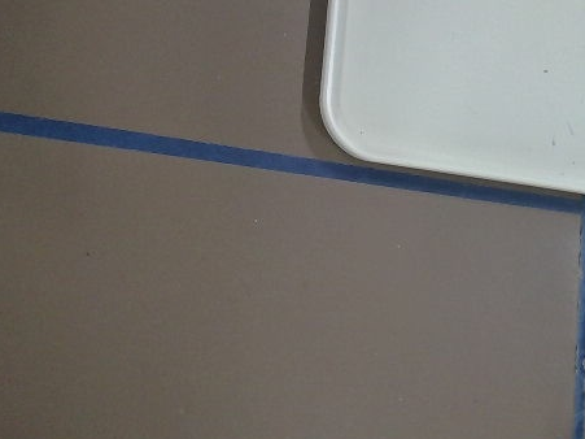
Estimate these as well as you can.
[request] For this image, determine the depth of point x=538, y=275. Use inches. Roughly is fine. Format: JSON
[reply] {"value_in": 15}
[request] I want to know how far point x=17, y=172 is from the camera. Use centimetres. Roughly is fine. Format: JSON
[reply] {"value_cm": 30}
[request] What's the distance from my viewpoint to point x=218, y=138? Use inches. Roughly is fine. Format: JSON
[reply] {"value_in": 13}
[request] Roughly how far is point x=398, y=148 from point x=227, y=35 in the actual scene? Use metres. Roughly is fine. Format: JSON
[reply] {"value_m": 0.12}
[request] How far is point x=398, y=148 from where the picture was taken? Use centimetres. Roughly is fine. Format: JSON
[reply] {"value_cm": 36}
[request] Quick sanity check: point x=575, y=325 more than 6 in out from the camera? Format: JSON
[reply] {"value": true}
